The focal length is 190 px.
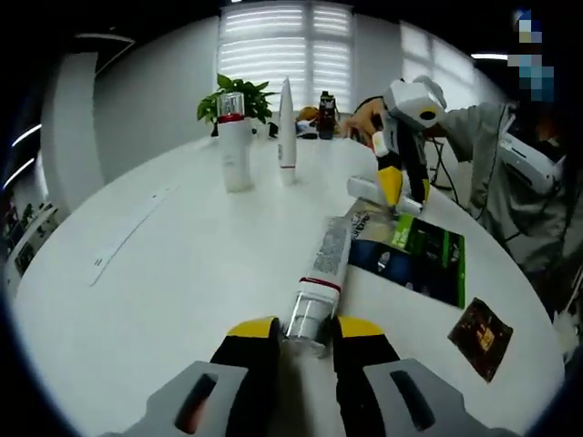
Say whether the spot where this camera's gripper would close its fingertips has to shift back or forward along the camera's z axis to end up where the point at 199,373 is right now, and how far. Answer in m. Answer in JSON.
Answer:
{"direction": "back", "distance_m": 0.077}

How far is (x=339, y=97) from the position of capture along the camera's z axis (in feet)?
6.559

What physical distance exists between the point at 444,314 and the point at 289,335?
0.127 metres

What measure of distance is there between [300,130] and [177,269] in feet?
3.175

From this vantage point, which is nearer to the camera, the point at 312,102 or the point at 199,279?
the point at 199,279

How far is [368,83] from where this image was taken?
1834 mm

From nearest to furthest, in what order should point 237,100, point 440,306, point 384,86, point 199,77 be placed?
1. point 440,306
2. point 237,100
3. point 199,77
4. point 384,86

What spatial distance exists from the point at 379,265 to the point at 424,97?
0.209 meters

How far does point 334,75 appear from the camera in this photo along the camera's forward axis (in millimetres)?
1829

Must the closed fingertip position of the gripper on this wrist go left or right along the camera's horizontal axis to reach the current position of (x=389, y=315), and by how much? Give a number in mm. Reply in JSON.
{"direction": "right", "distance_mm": 69}

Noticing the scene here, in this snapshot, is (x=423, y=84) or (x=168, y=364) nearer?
(x=168, y=364)

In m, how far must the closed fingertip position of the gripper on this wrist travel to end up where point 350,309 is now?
0.040

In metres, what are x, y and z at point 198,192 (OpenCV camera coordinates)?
(-0.189, -0.067, 0.318)

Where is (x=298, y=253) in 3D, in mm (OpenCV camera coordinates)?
(-2, 24, 182)

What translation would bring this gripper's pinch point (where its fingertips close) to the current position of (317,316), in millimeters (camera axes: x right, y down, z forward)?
(12, -4, -29)

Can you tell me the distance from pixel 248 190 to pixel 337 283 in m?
0.241

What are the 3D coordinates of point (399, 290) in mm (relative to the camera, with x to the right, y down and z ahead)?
(83, 52, 141)

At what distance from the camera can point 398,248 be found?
0.583 feet

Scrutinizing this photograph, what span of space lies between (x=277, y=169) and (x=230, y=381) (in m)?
0.412

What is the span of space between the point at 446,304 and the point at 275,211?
0.222m

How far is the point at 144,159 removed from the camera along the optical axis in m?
1.943

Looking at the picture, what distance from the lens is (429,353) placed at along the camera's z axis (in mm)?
90

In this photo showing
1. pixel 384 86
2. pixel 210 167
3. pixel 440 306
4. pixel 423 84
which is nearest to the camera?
pixel 440 306

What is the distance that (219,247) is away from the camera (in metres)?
0.190

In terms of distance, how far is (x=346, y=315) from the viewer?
12.5 centimetres

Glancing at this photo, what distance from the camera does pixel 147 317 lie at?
4.31 inches

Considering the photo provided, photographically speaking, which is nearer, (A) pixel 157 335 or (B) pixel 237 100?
(A) pixel 157 335
